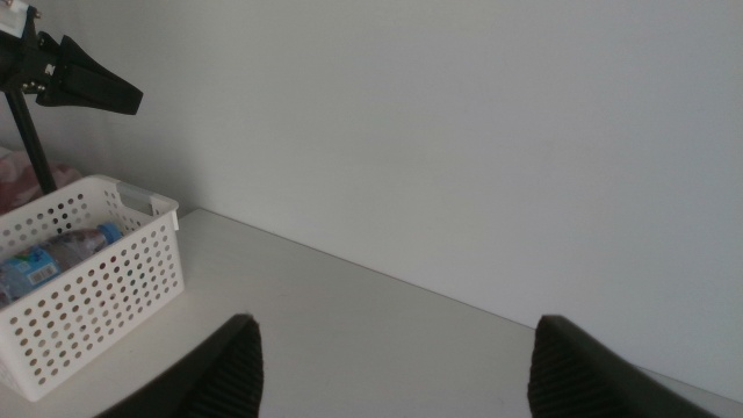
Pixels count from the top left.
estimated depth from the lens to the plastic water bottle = 644 millimetres
